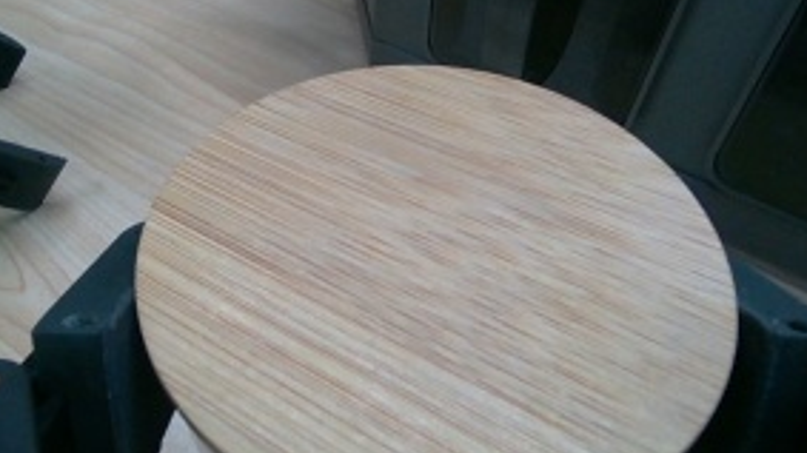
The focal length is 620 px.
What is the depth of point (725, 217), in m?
0.182
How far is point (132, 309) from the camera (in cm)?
7.3
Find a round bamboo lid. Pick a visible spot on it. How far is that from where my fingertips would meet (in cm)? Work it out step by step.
Where the fingertips would meet: pixel (396, 253), depth ≈ 11.2 cm
Round bamboo lid: pixel (437, 297), depth ≈ 6.8 cm
Ahead = object depth − fingertip depth = 6.8 − 11.2 = -4.4 cm
Right of the fingertips ≈ 0.1 cm
Down from the fingertips ≈ 0.2 cm
Total distance = √(ahead² + right² + down²) = √((-4.4)² + 0.1² + 0.2²) = 4.4 cm
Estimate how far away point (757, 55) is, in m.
0.151
